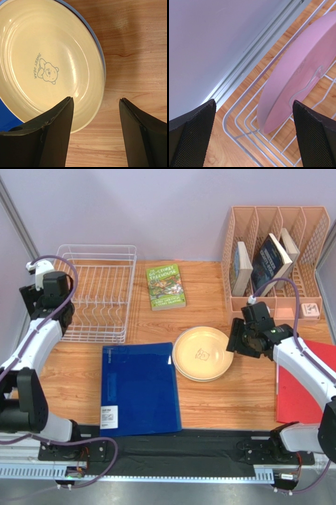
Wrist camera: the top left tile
Please report the left/right offset of the pale yellow plate at column 18, row 41 from the gripper. Use a full sentence.
The left/right gap between the gripper fingers and the pale yellow plate at column 18, row 41 measures 119 mm left.
What is the projected distance from the fingertips to the pale yellow plate at column 18, row 41 along the approach direction? Use a full sentence.
The forward distance from the fingertips along the gripper's pointing direction to the pale yellow plate at column 18, row 41 is 114 mm.
